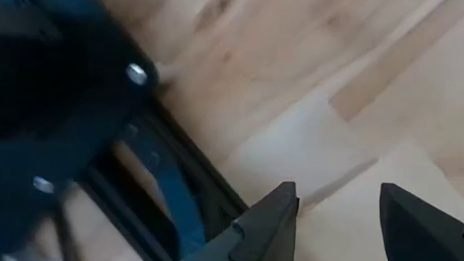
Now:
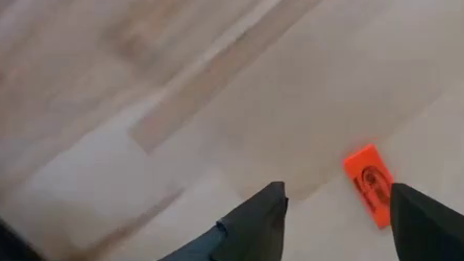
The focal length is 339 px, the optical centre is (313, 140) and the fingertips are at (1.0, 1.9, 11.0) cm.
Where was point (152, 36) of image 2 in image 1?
[356, 7]
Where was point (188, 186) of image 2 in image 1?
[381, 154]
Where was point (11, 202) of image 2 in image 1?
[229, 163]
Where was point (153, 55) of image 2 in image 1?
[357, 26]
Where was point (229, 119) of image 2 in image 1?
[428, 86]
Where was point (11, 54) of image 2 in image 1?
[238, 36]
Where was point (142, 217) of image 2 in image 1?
[333, 185]
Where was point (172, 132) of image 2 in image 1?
[371, 100]
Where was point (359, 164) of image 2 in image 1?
out of view
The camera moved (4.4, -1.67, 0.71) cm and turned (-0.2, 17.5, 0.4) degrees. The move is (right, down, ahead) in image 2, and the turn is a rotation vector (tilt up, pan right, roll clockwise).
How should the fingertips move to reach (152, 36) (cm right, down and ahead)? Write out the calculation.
In image 1: (356, 7)
Lens distortion: small
Without the rotation = (356, 7) rotated by (0.2, -17.5, -0.4) degrees = (251, 5)
Parallax in x = 251 - 152 = 99 px
Pixels from centre = 251 - 313 = -62 px
Depth = (focal length * move right - pixels from centre * move ahead) / parallax = (339 * 4.4 - (-62) * 0.71) / 99 = (1491.6 - (-44.02)) / 99 = 1535.62 / 99 = 15.5 cm
Right of the camera = (x - centre x) * depth / focal length = (152 - 313) * 15.5 / 339 = -7.4 cm
Down from the camera = (y - centre y) * depth / focal length = (36 - 140) * 15.5 / 339 = -4.8 cm
From the fingertips = (right, down, depth) - fingertips = (-7.4, -4.8, 15.5) - (1.0, 1.9, 11.0) = (-8.4, -6.7, 4.5) cm
Between the fingers? no
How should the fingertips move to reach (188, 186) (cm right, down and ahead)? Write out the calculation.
In image 1: (381, 154)
Lens distortion: small
Without the rotation = (381, 154) rotated by (0.2, -17.5, -0.4) degrees = (277, 153)
Parallax in x = 277 - 188 = 89 px
Pixels from centre = 277 - 313 = -36 px
Depth = (focal length * move right - pixels from centre * move ahead) / parallax = (339 * 4.4 - (-36) * 0.71) / 89 = (1491.6 - (-25.56)) / 89 = 1517.16 / 89 = 17.0 cm
Right of the camera = (x - centre x) * depth / focal length = (188 - 313) * 17.0 / 339 = -6.3 cm
Down from the camera = (y - centre y) * depth / focal length = (186 - 140) * 17.0 / 339 = 2.3 cm
From the fingertips = (right, down, depth) - fingertips = (-6.3, 2.3, 17.0) - (1.0, 1.9, 11.0) = (-7.3, 0.4, 6.0) cm
Between the fingers? no
